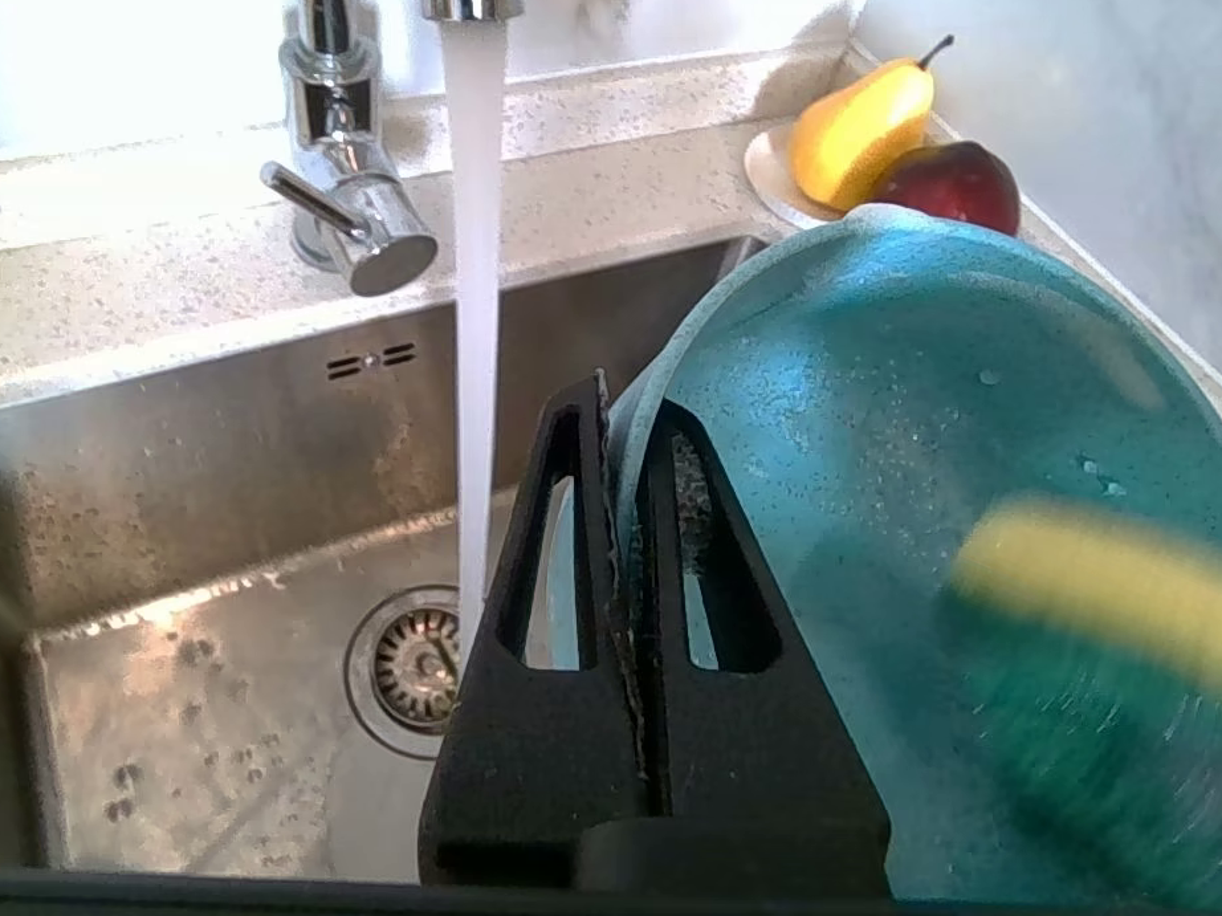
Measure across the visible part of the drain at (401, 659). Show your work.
Real size ~ 10.8 cm
Endpoints: (401, 591), (401, 753)
Size in the image = 753 - 591 = 162 px
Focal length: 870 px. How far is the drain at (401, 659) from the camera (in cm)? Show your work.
Depth = focal length * real size / size in the image = 870 * 10.8 / 162 = 58.0 cm
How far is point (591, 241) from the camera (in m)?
0.524
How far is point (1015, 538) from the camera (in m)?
0.161
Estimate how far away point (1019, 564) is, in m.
0.160
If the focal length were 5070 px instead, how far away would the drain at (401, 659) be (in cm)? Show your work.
Depth = focal length * real size / size in the image = 5070 * 10.8 / 162 = 338.0 cm
